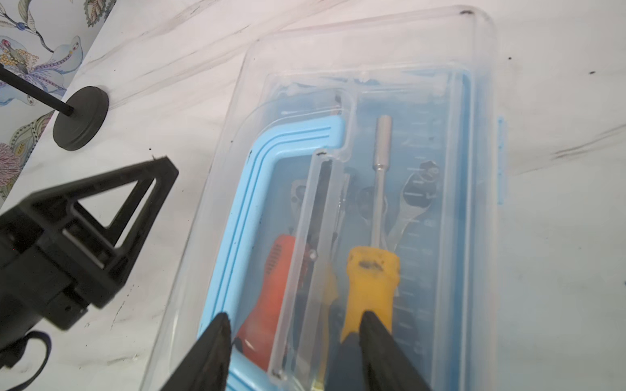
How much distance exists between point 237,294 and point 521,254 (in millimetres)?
196

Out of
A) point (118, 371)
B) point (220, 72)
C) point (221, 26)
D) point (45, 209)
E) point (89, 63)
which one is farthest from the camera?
point (89, 63)

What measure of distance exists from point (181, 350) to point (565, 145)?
1.185 ft

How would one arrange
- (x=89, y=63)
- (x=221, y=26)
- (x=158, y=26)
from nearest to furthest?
(x=221, y=26), (x=158, y=26), (x=89, y=63)

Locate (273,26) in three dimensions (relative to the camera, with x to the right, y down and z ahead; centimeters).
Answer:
(-5.5, -21.8, 35.2)

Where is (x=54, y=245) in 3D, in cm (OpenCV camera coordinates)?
(-13.5, 2.4, 13.3)

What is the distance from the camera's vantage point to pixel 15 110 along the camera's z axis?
46.8 centimetres

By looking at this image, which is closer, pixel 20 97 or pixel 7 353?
pixel 7 353

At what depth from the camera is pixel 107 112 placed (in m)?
0.419

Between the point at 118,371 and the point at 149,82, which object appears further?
the point at 149,82

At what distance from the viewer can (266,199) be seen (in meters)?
0.138

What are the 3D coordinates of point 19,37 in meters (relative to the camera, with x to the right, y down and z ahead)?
(-0.554, -0.278, 0.449)

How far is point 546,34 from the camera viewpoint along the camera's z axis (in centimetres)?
24.1

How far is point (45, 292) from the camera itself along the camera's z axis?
136 mm

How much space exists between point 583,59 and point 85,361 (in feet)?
1.782

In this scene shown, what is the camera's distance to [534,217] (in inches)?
8.18

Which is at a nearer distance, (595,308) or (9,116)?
(595,308)

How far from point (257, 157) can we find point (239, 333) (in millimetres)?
80

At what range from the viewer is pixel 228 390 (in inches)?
4.45

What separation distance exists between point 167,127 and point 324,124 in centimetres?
31.2

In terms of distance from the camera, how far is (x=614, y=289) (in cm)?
18.6

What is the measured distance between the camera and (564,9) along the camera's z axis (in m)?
0.241

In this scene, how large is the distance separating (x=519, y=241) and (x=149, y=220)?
0.257m
